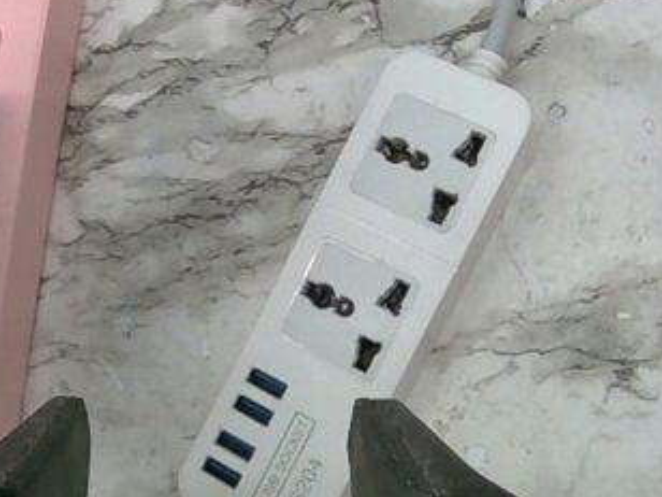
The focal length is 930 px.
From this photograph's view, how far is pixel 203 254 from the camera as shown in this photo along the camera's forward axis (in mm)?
328

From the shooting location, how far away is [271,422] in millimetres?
284

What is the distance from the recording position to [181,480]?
0.29 meters

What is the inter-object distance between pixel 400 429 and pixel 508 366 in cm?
18.2

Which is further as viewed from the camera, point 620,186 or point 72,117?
point 72,117

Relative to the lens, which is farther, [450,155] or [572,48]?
[572,48]

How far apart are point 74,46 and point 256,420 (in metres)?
0.16

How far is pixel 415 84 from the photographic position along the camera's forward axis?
290 millimetres

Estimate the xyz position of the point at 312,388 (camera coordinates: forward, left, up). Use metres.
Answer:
(0.282, 0.006, -0.043)

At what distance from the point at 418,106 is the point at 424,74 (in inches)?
0.40

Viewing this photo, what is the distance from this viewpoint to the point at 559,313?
0.30m

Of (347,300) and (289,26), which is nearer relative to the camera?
(347,300)

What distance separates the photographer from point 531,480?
0.29 meters

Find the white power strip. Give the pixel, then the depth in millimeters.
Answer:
[357, 308], 284 millimeters

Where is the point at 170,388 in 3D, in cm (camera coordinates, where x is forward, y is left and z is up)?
(32.3, 5.7, -4.9)

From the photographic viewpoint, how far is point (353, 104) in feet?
1.07

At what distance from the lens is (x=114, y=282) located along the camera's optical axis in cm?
33.4

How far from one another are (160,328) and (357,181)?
9.2cm
